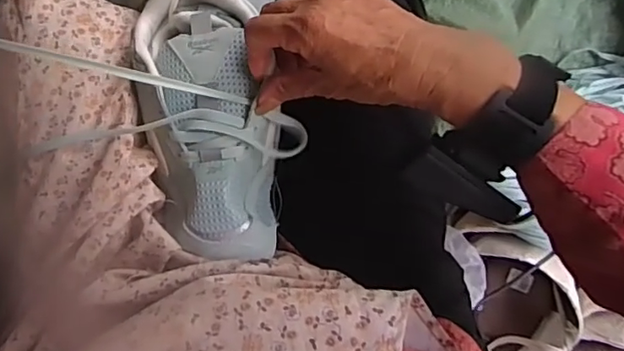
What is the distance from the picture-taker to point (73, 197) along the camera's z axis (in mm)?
392

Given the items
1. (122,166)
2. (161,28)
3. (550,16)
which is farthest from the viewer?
(550,16)

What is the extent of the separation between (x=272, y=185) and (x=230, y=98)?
0.300 ft

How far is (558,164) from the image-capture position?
0.314 metres

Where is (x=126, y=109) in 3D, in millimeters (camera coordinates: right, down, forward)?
(-140, -49, 387)

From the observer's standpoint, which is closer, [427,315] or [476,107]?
[476,107]

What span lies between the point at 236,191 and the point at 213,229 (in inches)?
1.27

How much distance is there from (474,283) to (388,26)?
0.456 metres

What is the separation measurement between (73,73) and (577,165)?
1.080 feet

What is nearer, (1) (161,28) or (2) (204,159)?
(2) (204,159)

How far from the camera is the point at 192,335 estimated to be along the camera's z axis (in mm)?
326

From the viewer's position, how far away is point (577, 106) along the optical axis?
323mm

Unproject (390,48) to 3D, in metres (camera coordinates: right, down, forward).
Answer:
(0.043, -0.074, 0.322)

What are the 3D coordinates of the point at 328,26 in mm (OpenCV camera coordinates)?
(9, -89, 323)

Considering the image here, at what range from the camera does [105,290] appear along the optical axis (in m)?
0.371

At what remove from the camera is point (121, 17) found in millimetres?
421

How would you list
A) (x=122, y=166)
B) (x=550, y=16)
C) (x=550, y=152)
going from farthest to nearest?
(x=550, y=16) > (x=122, y=166) > (x=550, y=152)

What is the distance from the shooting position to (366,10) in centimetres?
33.5

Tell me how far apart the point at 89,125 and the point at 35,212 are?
79mm

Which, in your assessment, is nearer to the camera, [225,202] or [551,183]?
[551,183]

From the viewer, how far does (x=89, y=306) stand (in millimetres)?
367

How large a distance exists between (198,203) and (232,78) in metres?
0.093

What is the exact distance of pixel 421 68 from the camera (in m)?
0.320
